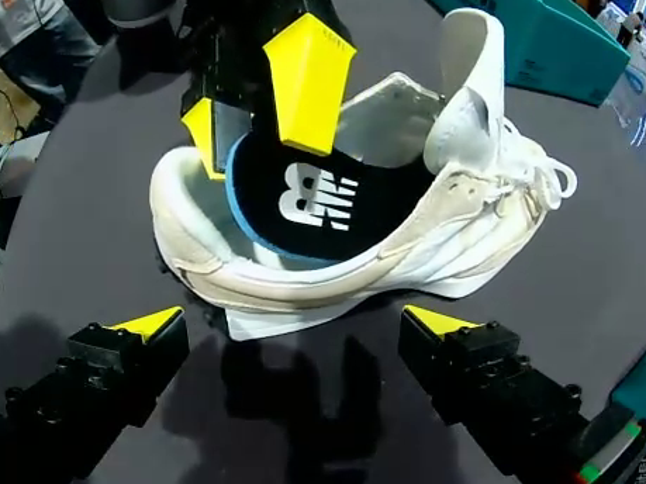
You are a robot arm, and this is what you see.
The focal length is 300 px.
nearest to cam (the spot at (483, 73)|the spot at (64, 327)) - The spot at (483, 73).
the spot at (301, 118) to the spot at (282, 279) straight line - 6.1 cm.
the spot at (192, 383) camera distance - 16.8 cm.
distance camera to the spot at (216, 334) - 18.3 cm.
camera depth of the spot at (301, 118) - 8.4 cm.
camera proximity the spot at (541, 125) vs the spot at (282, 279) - The spot at (282, 279).
